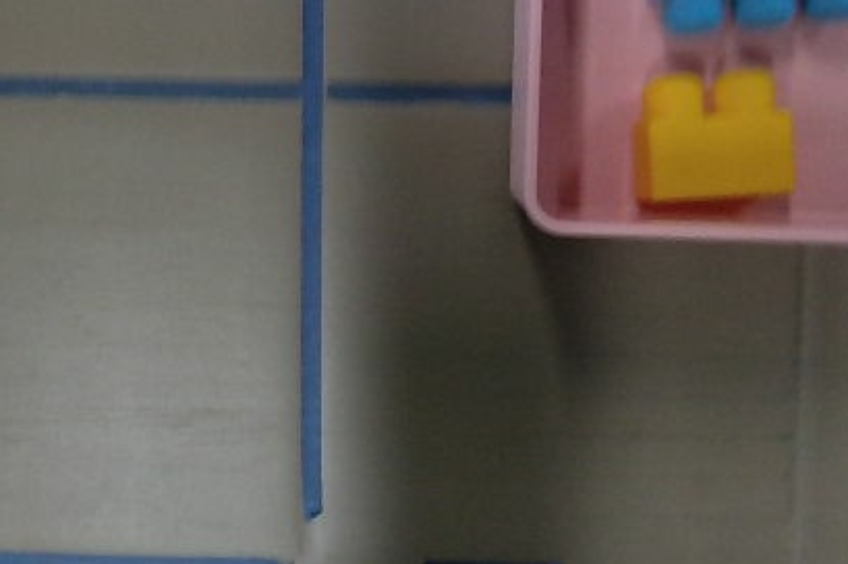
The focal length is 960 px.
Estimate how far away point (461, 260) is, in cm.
46.9
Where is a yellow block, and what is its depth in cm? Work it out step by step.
Pixel: (732, 152)
Endpoints: (635, 140), (791, 130)
Span in the image = √((791 - 635)² + (140 - 130)²) = 156 px
Physical span ≈ 6.7 cm
Distance from the camera = focal length · physical span / span in the image = 960 · 6.7 / 156 = 41.2 cm
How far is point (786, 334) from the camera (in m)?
0.467
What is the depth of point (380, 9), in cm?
46.1
